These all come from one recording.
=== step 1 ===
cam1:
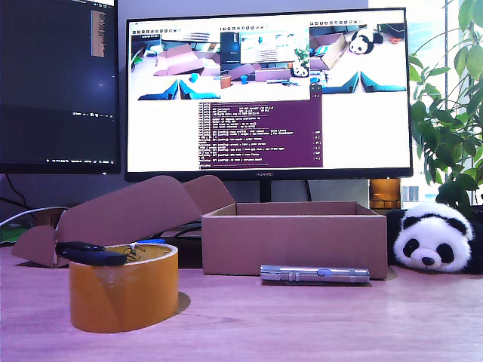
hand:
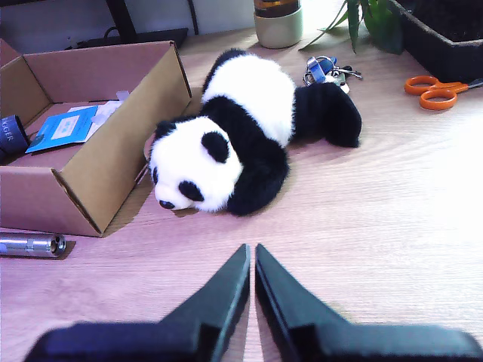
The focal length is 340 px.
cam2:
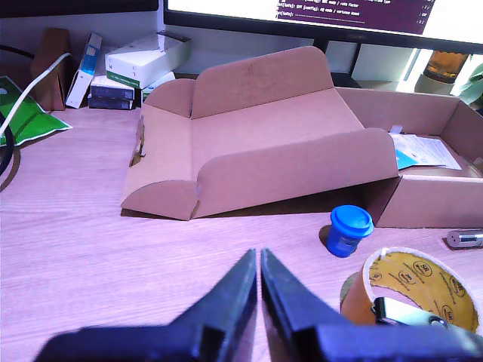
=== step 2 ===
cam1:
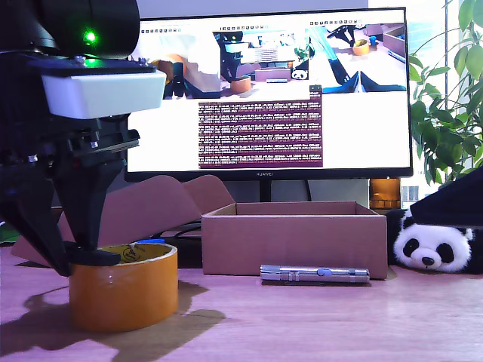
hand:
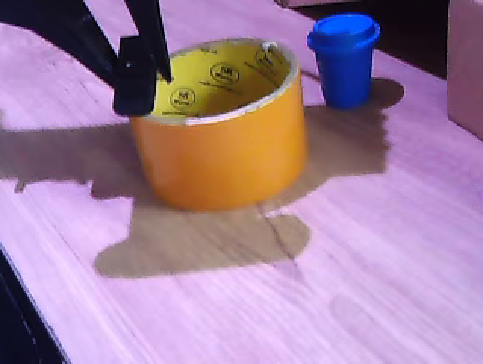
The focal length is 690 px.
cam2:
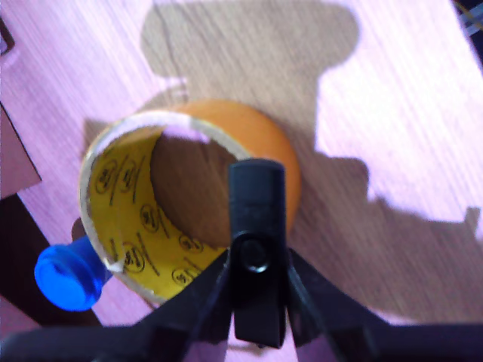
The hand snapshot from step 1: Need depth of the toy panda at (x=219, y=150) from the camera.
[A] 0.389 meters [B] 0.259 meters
[B]
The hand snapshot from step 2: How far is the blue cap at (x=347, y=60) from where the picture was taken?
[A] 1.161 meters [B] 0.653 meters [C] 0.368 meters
[C]
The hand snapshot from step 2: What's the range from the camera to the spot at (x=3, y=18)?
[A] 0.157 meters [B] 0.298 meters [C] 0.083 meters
[B]
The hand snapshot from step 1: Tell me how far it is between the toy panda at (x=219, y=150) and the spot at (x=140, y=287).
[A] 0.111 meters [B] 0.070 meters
[A]
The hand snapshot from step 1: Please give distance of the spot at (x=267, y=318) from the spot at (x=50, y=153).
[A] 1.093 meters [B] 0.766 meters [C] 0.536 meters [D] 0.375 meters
[D]
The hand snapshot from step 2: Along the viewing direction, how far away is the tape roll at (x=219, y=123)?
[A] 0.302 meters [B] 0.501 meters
[A]
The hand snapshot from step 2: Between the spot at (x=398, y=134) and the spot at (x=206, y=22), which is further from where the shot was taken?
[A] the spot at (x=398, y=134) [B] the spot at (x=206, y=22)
[B]
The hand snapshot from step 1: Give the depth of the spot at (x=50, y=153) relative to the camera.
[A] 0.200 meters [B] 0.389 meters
[B]
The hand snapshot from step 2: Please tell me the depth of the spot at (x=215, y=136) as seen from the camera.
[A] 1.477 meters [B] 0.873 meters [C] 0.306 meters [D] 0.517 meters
[C]
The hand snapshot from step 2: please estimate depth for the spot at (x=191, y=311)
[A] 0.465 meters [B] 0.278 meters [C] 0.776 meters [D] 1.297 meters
[B]
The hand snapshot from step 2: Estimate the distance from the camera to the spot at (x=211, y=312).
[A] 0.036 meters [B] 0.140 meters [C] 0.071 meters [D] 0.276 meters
[D]
